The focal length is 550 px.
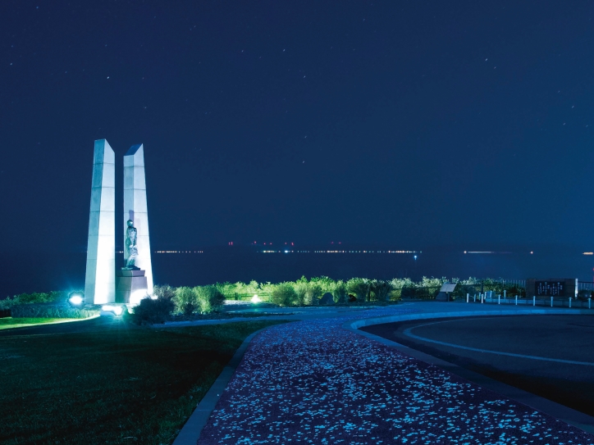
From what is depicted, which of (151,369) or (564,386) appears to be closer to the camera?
(564,386)

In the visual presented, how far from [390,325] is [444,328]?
5.33 feet

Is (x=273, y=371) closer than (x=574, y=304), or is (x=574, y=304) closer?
(x=273, y=371)

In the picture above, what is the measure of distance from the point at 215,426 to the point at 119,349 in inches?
257

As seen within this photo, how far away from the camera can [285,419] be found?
6234 millimetres

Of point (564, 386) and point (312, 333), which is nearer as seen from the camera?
point (564, 386)

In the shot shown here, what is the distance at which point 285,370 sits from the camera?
9109 mm

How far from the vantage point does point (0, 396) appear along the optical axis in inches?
309

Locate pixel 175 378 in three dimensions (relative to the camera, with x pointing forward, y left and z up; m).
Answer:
(8.82, 1.95, -2.49)

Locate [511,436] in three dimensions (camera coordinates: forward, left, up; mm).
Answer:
(5445, -2118, -2115)

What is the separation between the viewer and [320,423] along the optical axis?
606 centimetres

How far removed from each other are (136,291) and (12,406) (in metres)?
18.3

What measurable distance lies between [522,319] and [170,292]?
1288 centimetres

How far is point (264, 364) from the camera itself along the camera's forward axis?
965 cm

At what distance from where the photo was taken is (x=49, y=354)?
37.2ft

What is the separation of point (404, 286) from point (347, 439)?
26.6 m

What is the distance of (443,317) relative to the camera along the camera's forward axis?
63.6 feet

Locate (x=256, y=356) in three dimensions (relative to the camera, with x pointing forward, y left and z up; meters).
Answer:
(10.56, 0.78, -2.56)

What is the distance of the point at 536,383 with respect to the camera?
27.0 ft

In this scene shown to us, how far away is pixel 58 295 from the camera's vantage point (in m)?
29.3

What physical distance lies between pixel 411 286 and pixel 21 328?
20.4 metres

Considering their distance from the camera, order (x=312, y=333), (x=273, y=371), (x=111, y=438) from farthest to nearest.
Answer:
1. (x=312, y=333)
2. (x=273, y=371)
3. (x=111, y=438)

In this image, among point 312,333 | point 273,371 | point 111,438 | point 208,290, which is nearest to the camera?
point 111,438
